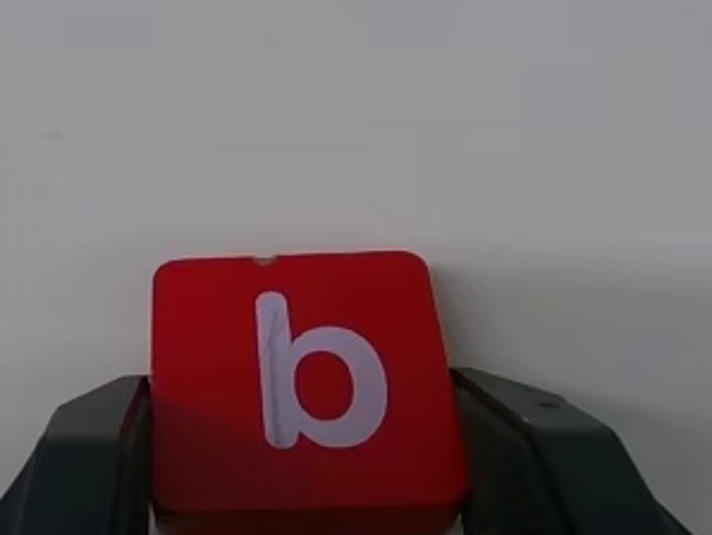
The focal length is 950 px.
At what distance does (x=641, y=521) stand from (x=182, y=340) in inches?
1.87

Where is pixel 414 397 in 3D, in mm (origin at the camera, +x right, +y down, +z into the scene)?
(6, 13, 97)

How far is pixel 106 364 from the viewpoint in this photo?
11.6 centimetres

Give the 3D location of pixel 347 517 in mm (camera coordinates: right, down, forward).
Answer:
(-1, 24, 92)

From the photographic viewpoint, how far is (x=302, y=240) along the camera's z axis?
125mm

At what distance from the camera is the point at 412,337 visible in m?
0.101

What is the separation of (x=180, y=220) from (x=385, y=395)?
43 mm

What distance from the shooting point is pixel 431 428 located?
0.312ft

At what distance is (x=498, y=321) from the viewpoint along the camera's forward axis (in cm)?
12.3

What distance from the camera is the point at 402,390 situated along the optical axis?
0.097m

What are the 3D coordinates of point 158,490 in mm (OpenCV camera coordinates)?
(-19, 22, 89)

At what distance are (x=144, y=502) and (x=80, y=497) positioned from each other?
0.014 metres

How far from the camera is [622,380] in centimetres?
12.2

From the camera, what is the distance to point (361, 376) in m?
0.097

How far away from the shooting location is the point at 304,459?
0.301 feet
